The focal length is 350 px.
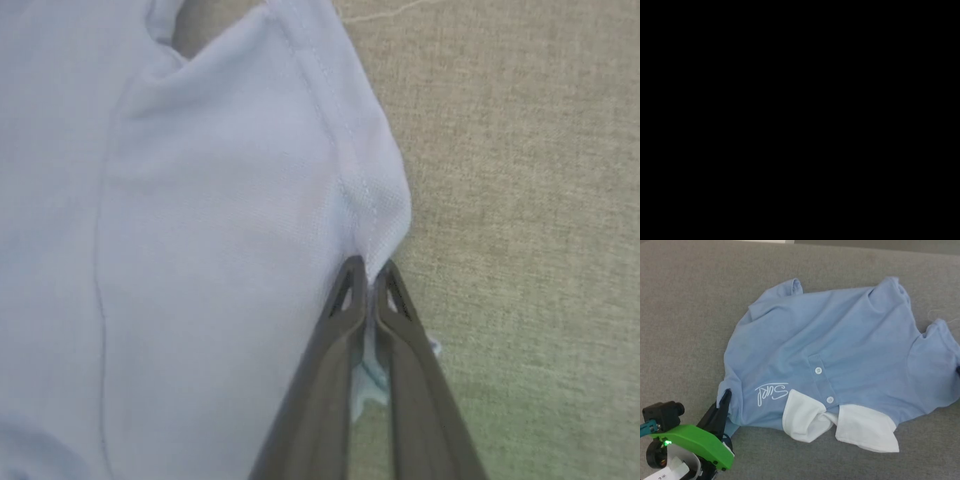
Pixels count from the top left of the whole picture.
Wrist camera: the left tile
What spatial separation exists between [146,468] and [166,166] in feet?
0.294

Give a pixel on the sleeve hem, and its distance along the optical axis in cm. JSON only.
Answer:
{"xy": [371, 215], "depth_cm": 9.7}

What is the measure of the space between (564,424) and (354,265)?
71mm

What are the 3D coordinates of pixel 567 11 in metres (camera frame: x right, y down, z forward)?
(0.084, -0.078, 0.106)

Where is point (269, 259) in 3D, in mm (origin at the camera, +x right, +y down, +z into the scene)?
(-15, 6, 105)

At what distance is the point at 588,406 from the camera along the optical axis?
8.5 cm

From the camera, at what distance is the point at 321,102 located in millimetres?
107

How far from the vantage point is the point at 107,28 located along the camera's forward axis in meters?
0.129

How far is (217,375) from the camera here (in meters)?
0.102

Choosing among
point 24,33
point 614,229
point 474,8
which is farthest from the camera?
point 24,33

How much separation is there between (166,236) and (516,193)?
0.108 metres

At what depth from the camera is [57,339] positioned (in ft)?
0.374

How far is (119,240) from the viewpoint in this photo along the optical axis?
11.5cm

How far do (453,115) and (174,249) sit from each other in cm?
9.7

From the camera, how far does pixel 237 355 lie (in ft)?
0.334

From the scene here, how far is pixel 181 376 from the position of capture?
4.12 inches

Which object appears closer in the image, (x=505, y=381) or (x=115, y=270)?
(x=505, y=381)
